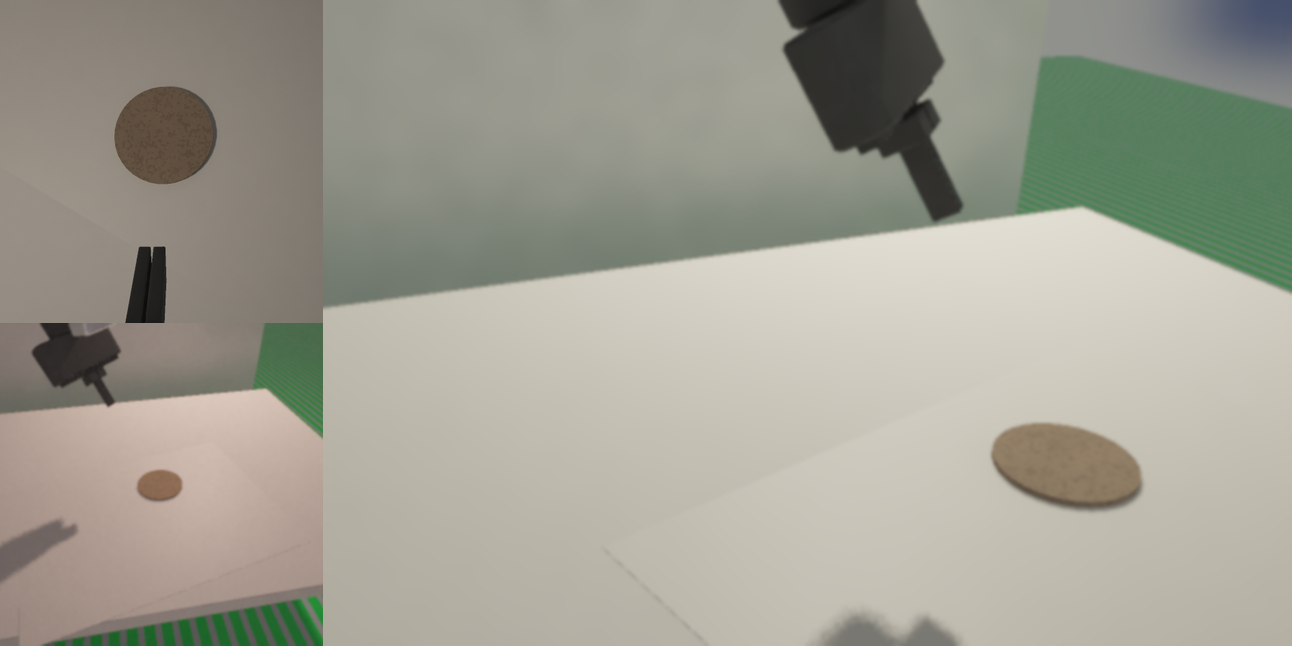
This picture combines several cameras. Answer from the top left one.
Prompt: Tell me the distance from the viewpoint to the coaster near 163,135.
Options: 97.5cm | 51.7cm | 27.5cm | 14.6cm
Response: 27.5cm

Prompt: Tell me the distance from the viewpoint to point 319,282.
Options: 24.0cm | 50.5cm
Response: 24.0cm

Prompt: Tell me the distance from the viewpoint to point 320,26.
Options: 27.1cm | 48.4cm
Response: 27.1cm

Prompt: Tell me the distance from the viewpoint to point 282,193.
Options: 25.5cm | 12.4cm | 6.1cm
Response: 25.5cm

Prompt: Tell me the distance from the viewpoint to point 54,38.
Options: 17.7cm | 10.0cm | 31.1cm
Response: 31.1cm

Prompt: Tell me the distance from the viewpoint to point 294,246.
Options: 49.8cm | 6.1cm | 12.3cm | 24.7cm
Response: 24.7cm

